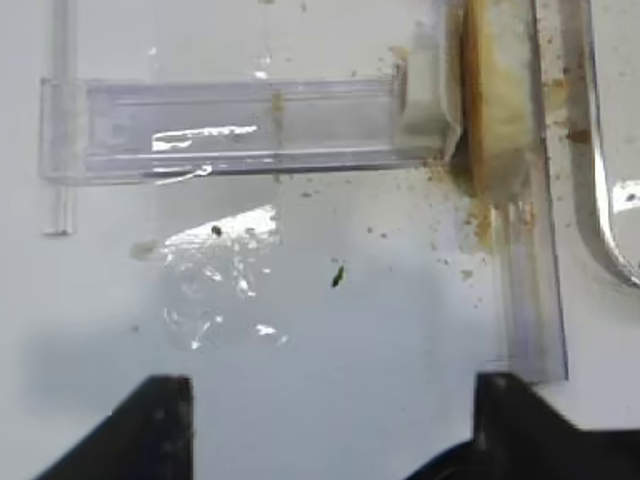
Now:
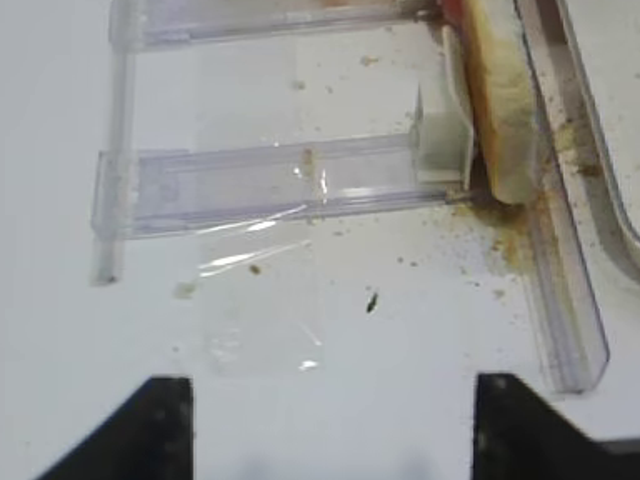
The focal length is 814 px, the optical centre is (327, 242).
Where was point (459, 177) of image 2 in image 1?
[440, 145]
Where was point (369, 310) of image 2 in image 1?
[334, 285]
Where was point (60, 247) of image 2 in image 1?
[5, 190]
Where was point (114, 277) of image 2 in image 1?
[63, 230]
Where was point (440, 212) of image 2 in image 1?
[416, 175]
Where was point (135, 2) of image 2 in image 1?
out of view
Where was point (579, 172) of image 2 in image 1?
[567, 137]
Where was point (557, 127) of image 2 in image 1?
[551, 79]
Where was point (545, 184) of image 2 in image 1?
[530, 151]
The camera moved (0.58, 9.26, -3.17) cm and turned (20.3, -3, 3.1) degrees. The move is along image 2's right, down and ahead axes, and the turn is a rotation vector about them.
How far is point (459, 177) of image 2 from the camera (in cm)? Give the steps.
Match in image 1: (440, 145)
Lens distortion: small
Without the rotation = (440, 145) rotated by (-20.3, 3, -3.1) degrees = (489, 430)
Disparity in y = 430 - 177 = 253 px
Pixels from centre = 430 - 242 = 188 px
Depth = (focal length * move down - pixels from centre * move ahead) / disparity = (814 * 9.26 - 188 * (-3.17)) / 253 = (7537.64 - (-595.96)) / 253 = 8133.6 / 253 = 32.1 cm
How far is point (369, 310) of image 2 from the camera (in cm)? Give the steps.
Match in image 1: (334, 285)
Lens distortion: small
Without the rotation = (334, 285) rotated by (-20.3, 3, -3.1) degrees = (390, 592)
Disparity in y = 592 - 310 = 282 px
Pixels from centre = 592 - 242 = 350 px
Depth = (focal length * move down - pixels from centre * move ahead) / disparity = (814 * 9.26 - 350 * (-3.17)) / 282 = (7537.64 - (-1109.5)) / 282 = 8647.14 / 282 = 30.7 cm
